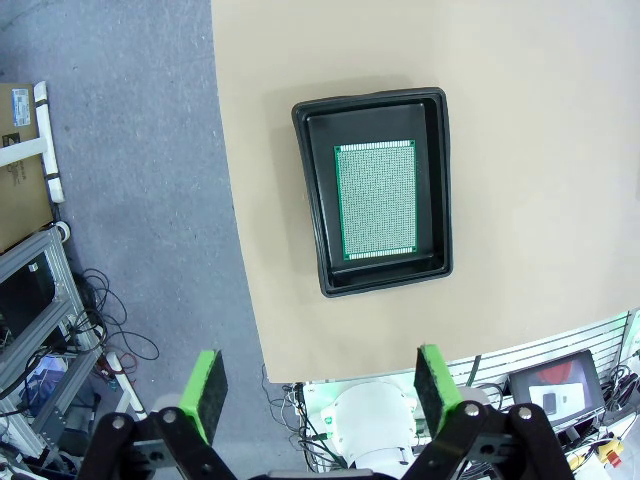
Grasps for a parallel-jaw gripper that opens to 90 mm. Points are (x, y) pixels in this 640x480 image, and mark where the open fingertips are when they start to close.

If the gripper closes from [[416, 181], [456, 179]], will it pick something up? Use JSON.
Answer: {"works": true}

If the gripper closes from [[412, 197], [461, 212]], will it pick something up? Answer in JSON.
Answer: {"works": true}

